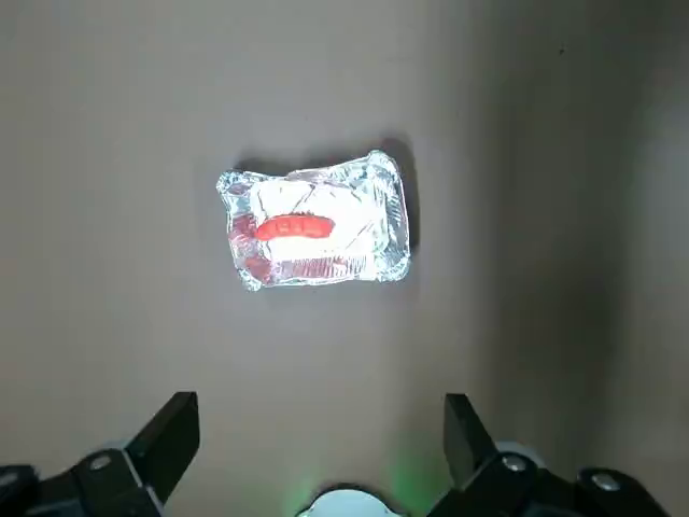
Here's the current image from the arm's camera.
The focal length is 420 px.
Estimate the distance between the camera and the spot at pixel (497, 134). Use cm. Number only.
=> 49.7
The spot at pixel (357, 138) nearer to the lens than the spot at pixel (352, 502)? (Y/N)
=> Y.
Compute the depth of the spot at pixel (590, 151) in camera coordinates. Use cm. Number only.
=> 49.3
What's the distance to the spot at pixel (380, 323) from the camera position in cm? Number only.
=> 59.2
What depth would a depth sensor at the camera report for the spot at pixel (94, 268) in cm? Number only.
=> 60.9
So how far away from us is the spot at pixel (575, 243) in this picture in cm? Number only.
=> 53.0
